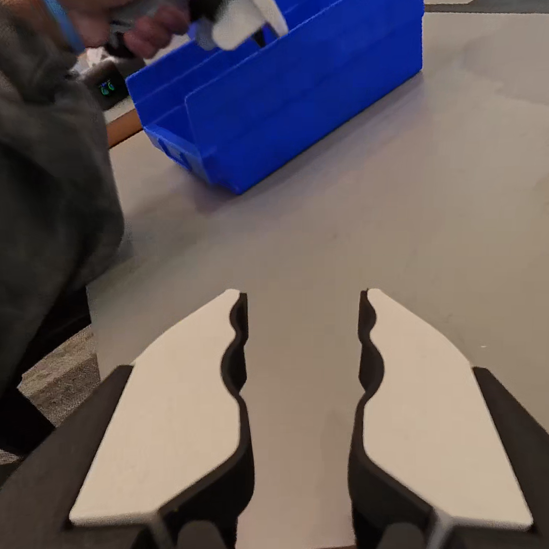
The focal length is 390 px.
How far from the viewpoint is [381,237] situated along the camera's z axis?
28.9 cm

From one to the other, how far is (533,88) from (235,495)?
0.424 metres

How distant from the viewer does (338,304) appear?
258 millimetres

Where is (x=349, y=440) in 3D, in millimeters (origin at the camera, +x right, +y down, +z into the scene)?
(39, 85, 186)

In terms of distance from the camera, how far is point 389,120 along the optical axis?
0.414 metres

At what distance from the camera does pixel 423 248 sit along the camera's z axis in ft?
0.865

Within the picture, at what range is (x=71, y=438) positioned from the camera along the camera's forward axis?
7.4 centimetres

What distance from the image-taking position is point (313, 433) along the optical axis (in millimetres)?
196

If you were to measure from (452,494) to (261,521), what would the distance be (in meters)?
0.146

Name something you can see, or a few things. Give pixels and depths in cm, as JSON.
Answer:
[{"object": "grey table", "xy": [545, 260], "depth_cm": 21.8}, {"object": "blue bin", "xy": [293, 94], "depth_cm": 39.9}]

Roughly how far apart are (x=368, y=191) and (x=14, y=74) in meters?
0.275

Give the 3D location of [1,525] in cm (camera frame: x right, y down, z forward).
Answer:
(-4.2, 3.9, 5.9)

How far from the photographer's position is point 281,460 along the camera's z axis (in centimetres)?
19.3

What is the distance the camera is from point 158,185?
0.526 m
